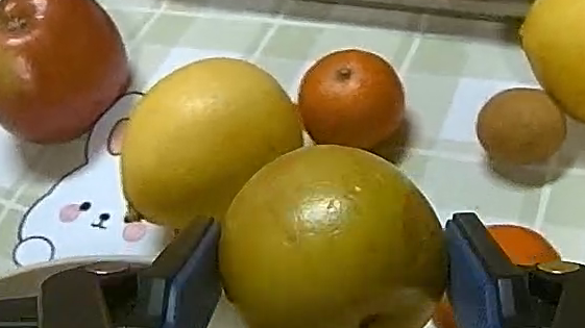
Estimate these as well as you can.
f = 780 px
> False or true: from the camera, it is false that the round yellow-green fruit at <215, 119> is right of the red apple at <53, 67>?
false
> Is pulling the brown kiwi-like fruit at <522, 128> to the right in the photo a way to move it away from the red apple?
yes
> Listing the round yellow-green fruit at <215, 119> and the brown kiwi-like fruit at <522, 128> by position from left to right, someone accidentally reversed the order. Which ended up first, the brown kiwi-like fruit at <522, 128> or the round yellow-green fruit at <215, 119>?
the brown kiwi-like fruit
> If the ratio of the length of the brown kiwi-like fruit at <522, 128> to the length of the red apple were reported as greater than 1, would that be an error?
yes
